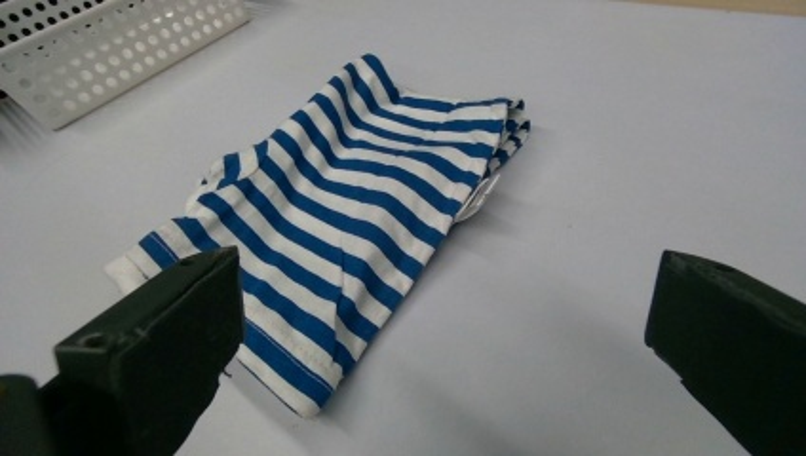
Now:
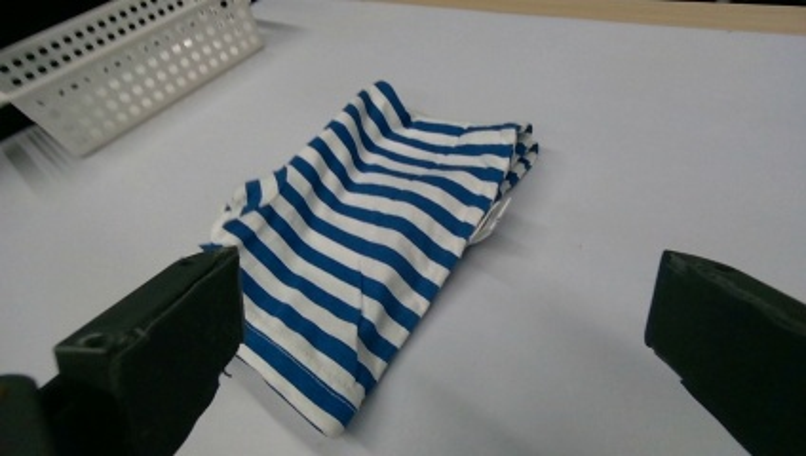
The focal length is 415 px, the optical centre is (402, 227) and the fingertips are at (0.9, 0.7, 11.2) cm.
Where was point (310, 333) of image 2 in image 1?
[286, 310]
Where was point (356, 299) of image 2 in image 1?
[336, 276]
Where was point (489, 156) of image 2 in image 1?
[478, 132]
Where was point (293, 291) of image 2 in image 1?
[271, 268]
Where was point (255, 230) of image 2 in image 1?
[232, 205]
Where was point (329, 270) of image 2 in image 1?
[309, 247]
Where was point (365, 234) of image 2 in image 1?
[347, 210]
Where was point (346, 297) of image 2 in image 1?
[326, 274]
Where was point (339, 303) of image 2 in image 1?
[318, 280]
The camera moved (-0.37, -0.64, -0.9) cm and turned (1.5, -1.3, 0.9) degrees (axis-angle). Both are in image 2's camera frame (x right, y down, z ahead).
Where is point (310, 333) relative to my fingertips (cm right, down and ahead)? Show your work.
Match in image 1: (286, 310)
Lens distortion: small
Corrected for the turn = (286, 310) rotated by (-1.5, 1.3, -0.9) degrees = (297, 323)
Disparity in x = 297 − 310 = -13 px
Pixels from centre = 297 − 402 = -105 px
Depth = (focal length × move right − pixels from centre × move ahead) / disparity = (415 × (-0.37) − (-105) × (-0.9)) / (-13) = (-153.55 − 94.5) / (-13) = -248.05 / (-13) = 19.1 cm
Right of the camera = (x − centre x) × depth / focal length = (310 − 402) × 19.1 / 415 = -4.2 cm
Down from the camera = (y − centre y) × depth / focal length = (333 − 227) × 19.1 / 415 = 4.9 cm
Offset = (right, down, depth) − fingertips = (-4.2, 4.9, 19.1) − (0.9, 0.7, 11.2) = (-5.1, 4.2, 7.9) cm
Between the fingers? no
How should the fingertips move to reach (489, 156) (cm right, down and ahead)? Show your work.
Match in image 1: (478, 132)
Lens distortion: small
Corrected for the turn = (478, 132) rotated by (-1.5, 1.3, -0.9) degrees = (486, 142)
Disparity in y = 142 − 156 = -14 px
Pixels from centre = 142 − 227 = -85 px
Depth = (focal length × move down − pixels from centre × move ahead) / disparity = (415 × (-0.64) − (-85) × (-0.9)) / (-14) = (-265.6 − 76.5) / (-14) = -342.1 / (-14) = 24.4 cm
Right of the camera = (x − centre x) × depth / focal length = (489 − 402) × 24.4 / 415 = 5.1 cm
Down from the camera = (y − centre y) × depth / focal length = (156 − 227) × 24.4 / 415 = -4.2 cm
Offset = (right, down, depth) − fingertips = (5.1, -4.2, 24.4) − (0.9, 0.7, 11.2) = (4.2, -4.9, 13.2) cm
Between the fingers? no
